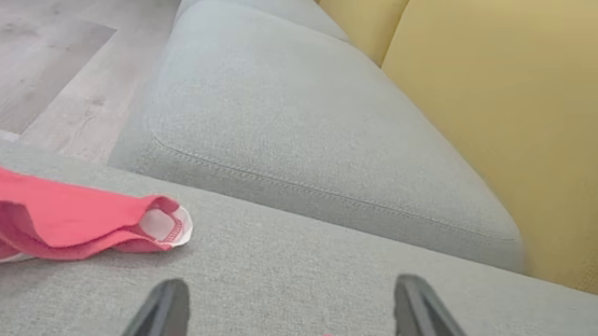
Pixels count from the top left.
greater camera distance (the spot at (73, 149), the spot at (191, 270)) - The spot at (73, 149)
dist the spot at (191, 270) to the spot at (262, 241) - 0.08m
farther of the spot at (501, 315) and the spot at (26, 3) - The spot at (26, 3)
